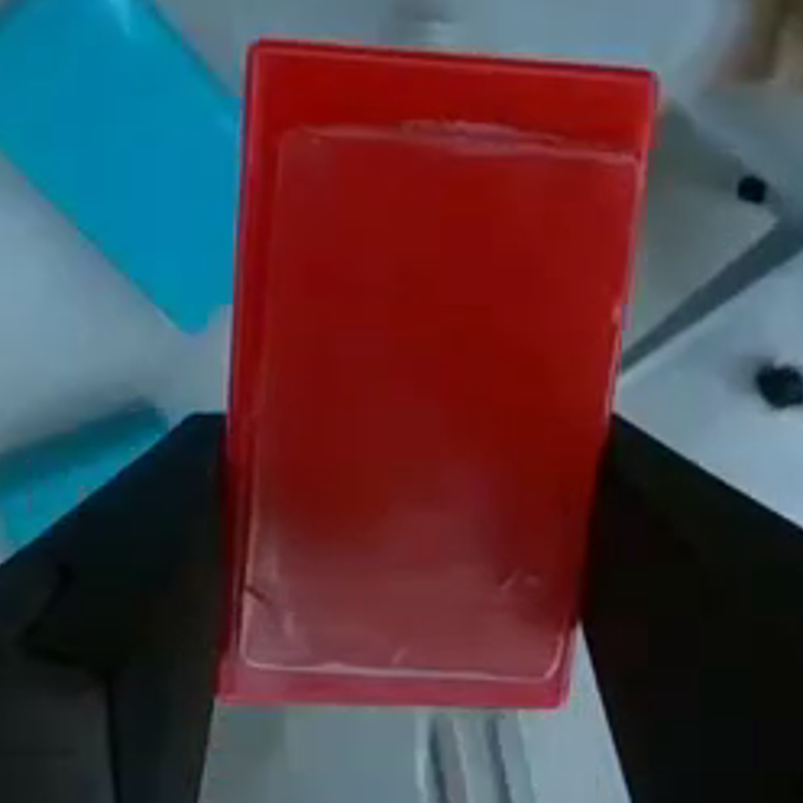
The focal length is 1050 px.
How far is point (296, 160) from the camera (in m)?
0.08
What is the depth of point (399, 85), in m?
0.08
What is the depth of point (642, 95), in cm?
8.5
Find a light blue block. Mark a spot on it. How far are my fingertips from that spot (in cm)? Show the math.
Where the fingertips would meet: at (391, 460), depth ≈ 11.0 cm
Light blue block: at (79, 85), depth ≈ 18.2 cm
Ahead = object depth - fingertip depth = 18.2 - 11.0 = 7.2 cm
Right of the fingertips ≈ -4.7 cm
Down from the fingertips ≈ -5.2 cm
Straight-line distance = √(ahead² + right² + down²) = √(7.2² + (-4.7)² + (-5.2)²) = 10.0 cm
